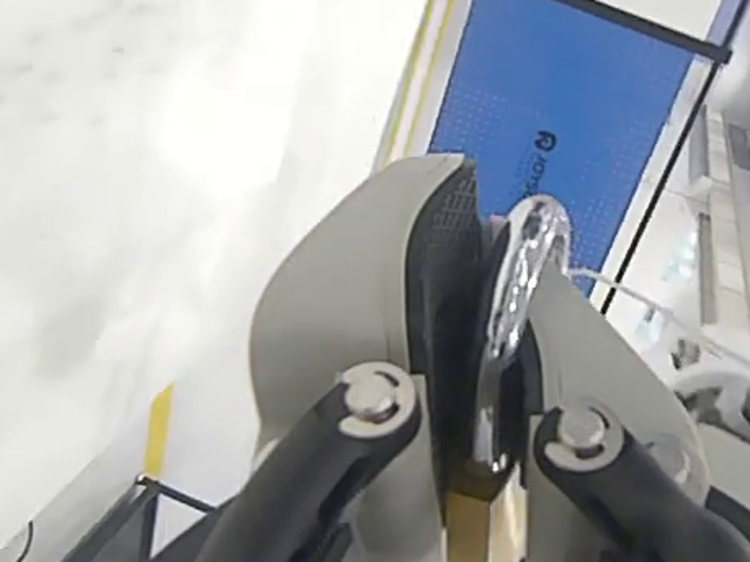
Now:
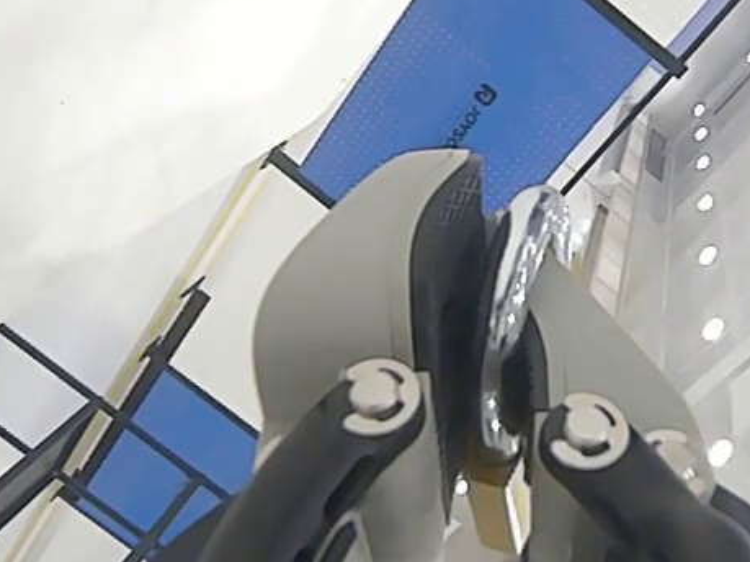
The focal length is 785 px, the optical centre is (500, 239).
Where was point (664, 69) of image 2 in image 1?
[710, 60]
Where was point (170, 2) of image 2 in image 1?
[117, 119]
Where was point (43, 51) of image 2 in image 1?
[2, 189]
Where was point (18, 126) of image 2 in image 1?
[10, 263]
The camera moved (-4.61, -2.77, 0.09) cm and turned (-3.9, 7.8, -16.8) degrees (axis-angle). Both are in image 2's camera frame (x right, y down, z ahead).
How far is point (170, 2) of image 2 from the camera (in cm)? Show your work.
Match in image 1: (117, 119)
Lens distortion: small
Corrected for the turn = (117, 119) rotated by (3.9, -7.8, 16.8) degrees = (33, -80)
Shift in x = 33 - 170 = -137 px
Pixels from centre = 33 - 500 = -467 px
Depth = (focal length · move right - pixels from centre · move ahead) / shift = (785 · (-4.61) - (-467) · 0.09) / (-137) = (-3618.85 - (-42.03)) / (-137) = -3576.82 / (-137) = 26.1 cm
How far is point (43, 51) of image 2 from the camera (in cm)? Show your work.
Match in image 1: (2, 189)
Lens distortion: too large to triangulate
Estimated depth ≈ 21.3 cm
